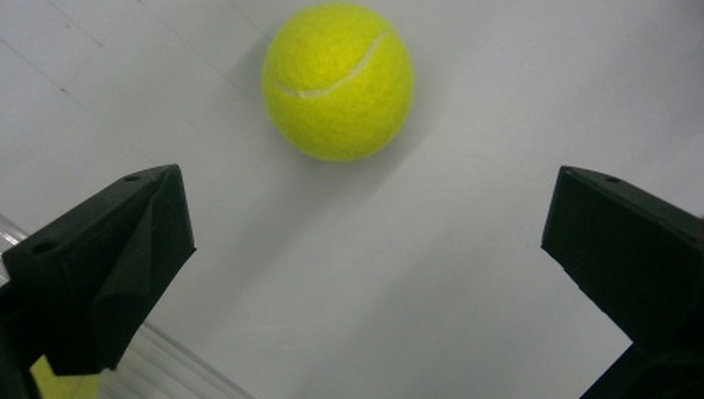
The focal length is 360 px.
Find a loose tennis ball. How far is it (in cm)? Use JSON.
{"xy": [337, 78], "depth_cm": 13.2}
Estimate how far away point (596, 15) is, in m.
0.200
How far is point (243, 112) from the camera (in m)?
0.191
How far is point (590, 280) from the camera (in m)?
0.079
